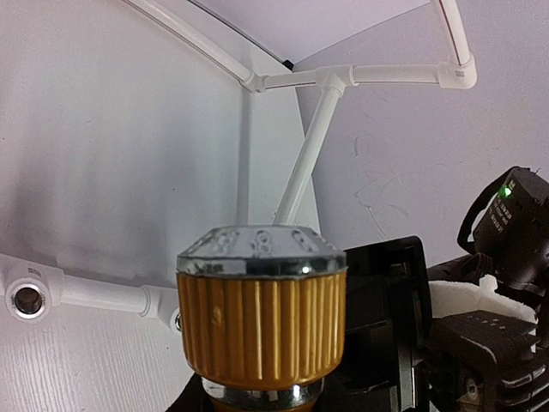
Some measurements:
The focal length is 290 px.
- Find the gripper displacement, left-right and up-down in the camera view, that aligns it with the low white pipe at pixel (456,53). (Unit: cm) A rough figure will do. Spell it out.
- right: twenty-one centimetres / up: thirteen centimetres
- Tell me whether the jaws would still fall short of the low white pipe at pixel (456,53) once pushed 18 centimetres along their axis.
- yes
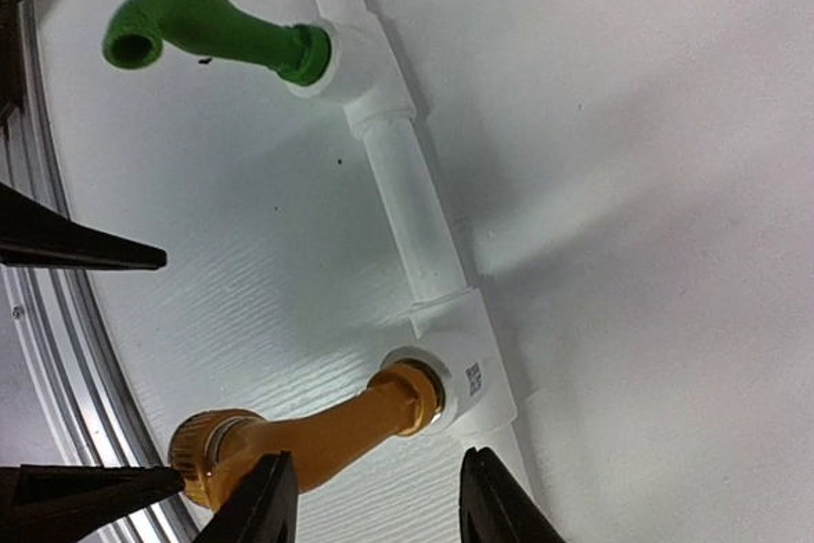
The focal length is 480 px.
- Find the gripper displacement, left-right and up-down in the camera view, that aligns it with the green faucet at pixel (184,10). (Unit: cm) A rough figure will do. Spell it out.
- left: seven centimetres / up: nine centimetres
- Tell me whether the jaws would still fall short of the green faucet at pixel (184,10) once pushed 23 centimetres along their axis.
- no
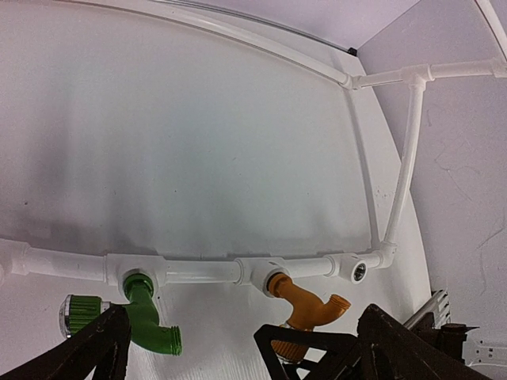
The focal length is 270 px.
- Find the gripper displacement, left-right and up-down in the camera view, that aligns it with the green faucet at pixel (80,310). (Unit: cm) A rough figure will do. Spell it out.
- left: ten centimetres / down: four centimetres
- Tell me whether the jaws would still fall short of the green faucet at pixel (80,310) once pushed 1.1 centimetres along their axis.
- yes
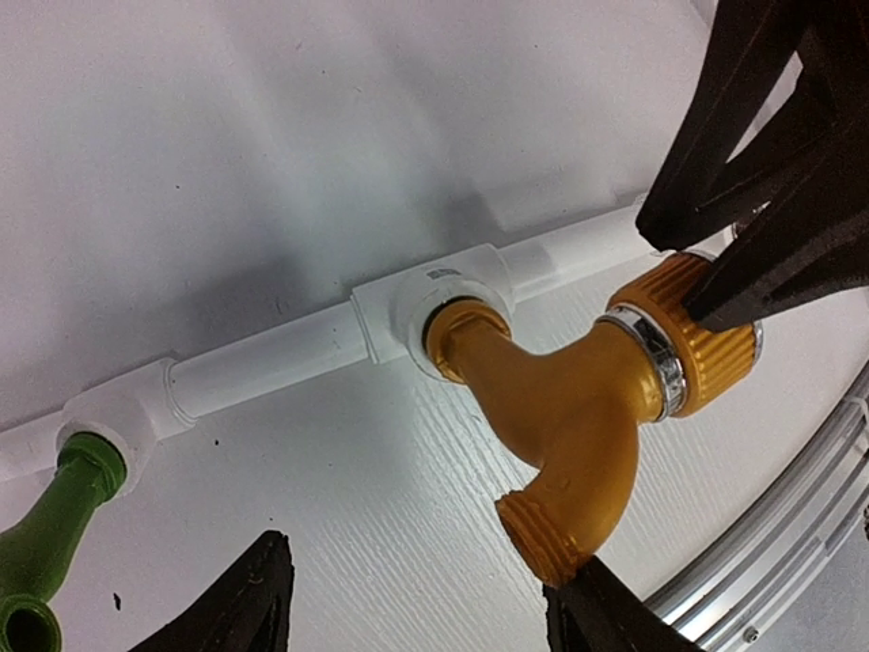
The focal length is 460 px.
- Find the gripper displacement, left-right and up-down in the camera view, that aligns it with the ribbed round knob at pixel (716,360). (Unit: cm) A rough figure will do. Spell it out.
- right: seven centimetres / up: four centimetres
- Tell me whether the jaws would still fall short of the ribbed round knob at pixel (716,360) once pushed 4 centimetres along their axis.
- no
